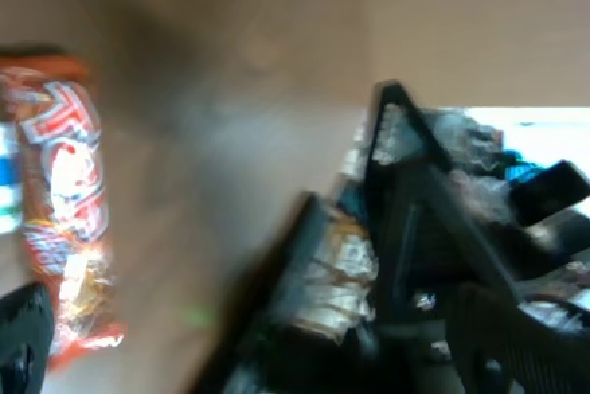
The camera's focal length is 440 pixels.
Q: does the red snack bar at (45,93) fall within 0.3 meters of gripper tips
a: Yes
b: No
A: a
